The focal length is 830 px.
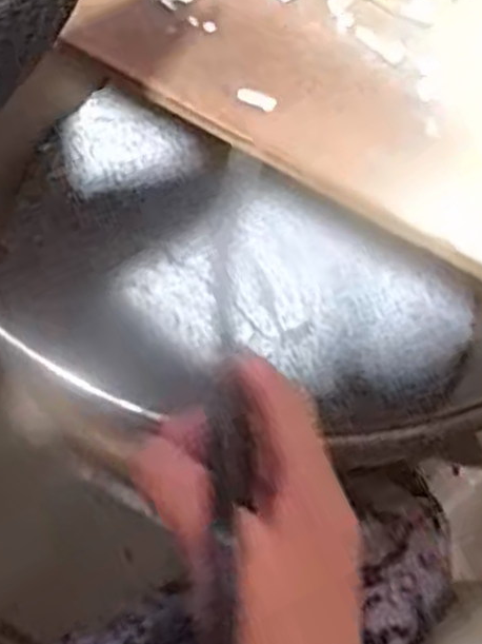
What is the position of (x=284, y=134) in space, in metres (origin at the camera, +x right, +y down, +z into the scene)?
(0.023, -0.099, 0.429)

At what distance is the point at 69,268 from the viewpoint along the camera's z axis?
2.832ft

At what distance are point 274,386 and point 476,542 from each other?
2.483 ft

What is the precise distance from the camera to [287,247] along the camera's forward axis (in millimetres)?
904

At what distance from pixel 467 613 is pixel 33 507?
1.615 feet

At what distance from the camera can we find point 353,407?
84.3 cm

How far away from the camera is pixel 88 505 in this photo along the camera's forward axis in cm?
100.1

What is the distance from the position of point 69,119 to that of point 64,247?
0.162 m

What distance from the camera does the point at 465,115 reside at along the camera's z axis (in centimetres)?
43.4

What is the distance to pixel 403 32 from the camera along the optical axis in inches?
17.37

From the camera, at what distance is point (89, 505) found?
3.283ft

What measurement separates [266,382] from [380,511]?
0.233 meters

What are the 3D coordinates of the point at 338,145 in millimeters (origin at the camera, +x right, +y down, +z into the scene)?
(51, -93, 430)

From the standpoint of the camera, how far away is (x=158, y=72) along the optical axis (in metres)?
0.433

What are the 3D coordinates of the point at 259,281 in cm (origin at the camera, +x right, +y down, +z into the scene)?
(1.9, -4.5, 88.0)

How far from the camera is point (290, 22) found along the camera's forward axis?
1.443 feet
